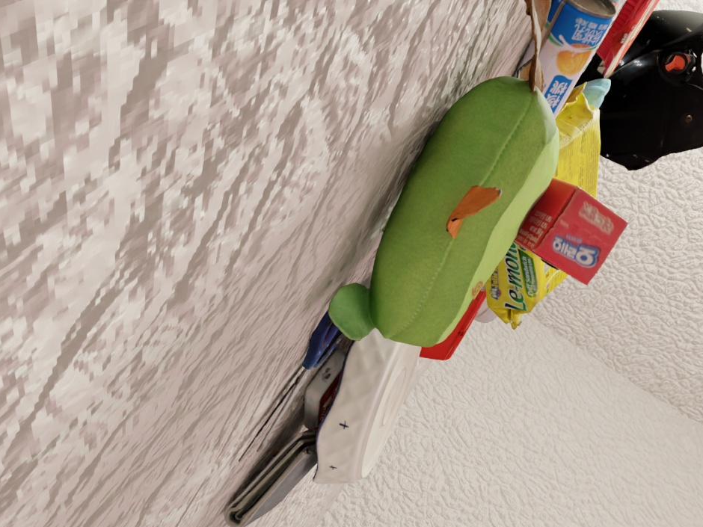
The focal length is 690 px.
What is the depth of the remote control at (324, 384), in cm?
68.4
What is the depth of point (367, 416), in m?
0.666
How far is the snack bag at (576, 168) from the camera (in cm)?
76.3
